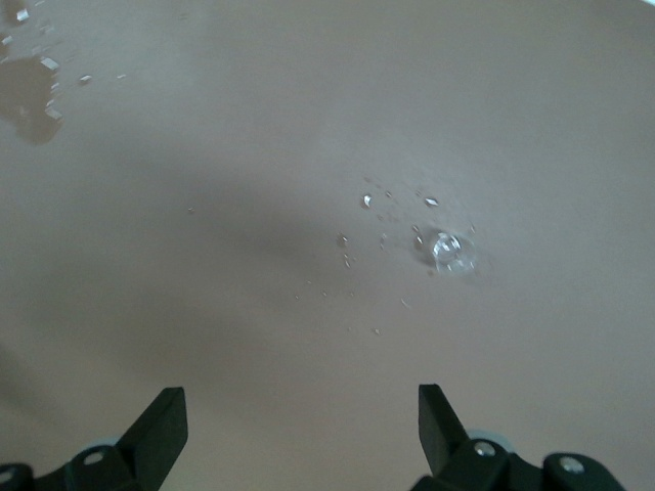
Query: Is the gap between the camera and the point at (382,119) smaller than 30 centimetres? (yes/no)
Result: no
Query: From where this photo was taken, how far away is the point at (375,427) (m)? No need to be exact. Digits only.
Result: 0.58
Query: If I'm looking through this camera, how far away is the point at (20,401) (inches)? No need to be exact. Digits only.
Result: 25
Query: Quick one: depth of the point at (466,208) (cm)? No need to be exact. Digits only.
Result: 52
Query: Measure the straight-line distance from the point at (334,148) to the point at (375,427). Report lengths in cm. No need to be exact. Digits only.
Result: 40
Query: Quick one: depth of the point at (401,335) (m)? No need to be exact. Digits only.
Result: 0.56
